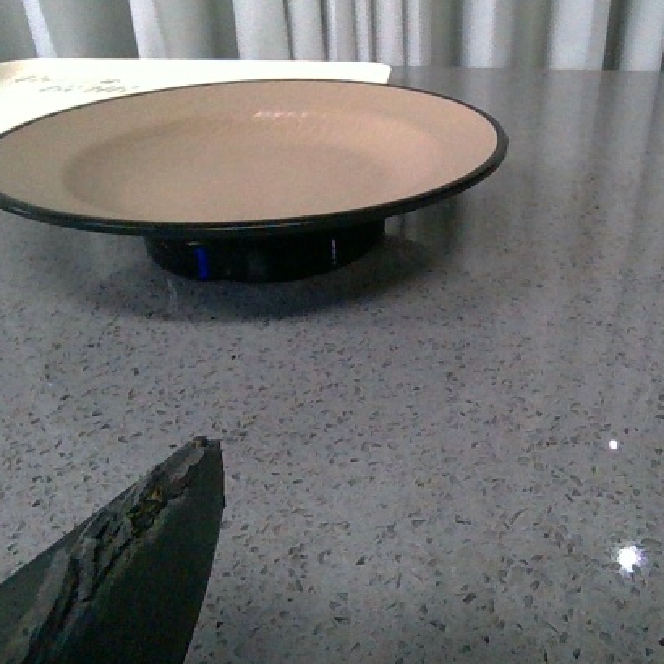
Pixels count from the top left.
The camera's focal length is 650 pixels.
(1) Approach-axis distance from fingertips to the plate near column 240, row 153, please. In cm, please.
Solution: 26.8 centimeters
(2) How far must I translate sideways so my jaws align with the plate near column 240, row 153? In cm, please.
Solution: left 10.5 centimeters
